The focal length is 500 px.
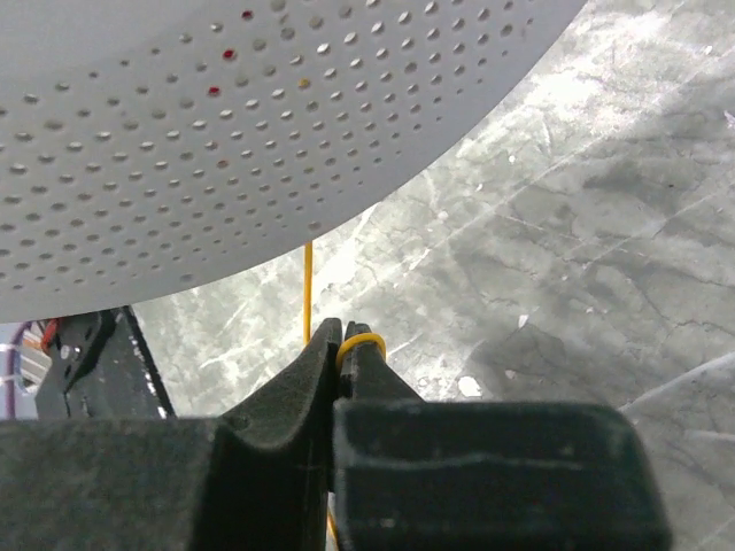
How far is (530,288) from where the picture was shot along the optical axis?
16.4cm

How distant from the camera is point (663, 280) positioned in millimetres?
140

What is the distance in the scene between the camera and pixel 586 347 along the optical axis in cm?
14.9

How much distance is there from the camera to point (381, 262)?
0.675 feet

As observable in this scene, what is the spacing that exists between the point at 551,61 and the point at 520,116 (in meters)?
0.022

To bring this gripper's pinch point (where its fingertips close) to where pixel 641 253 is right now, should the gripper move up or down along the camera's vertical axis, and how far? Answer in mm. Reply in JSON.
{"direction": "up", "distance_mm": 25}

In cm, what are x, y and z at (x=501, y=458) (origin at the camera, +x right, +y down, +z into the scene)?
(0.9, 1.2, 3.3)

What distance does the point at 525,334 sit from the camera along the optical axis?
16.1cm

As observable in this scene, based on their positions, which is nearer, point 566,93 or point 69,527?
point 69,527

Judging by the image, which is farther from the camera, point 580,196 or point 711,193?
point 580,196

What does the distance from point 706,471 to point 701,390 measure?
0.020 metres

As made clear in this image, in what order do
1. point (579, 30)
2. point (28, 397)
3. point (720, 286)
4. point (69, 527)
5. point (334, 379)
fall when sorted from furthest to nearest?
point (28, 397)
point (579, 30)
point (720, 286)
point (334, 379)
point (69, 527)

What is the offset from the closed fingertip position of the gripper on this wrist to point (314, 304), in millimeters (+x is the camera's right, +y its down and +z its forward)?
(-18, -5, 76)

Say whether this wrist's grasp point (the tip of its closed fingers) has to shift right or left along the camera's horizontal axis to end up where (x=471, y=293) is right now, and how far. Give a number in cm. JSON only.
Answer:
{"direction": "right", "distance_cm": 4.3}

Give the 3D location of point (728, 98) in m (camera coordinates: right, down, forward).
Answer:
(0.102, -0.050, 0.139)

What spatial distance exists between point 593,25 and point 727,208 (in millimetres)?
80

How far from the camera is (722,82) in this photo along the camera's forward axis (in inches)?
5.55

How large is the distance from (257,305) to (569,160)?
15.8 centimetres

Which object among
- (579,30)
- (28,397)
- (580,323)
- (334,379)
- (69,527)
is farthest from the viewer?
(28,397)

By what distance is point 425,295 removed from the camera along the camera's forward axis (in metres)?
0.189

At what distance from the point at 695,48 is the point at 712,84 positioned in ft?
0.045

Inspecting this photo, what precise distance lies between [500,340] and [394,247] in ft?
0.196

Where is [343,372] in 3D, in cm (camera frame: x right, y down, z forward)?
(-0.5, 2.1, 10.8)

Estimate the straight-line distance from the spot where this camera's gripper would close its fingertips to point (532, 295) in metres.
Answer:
0.062

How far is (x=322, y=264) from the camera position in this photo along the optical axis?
0.228m

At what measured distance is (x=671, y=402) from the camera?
132 mm

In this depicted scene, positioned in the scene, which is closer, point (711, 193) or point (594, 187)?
point (711, 193)
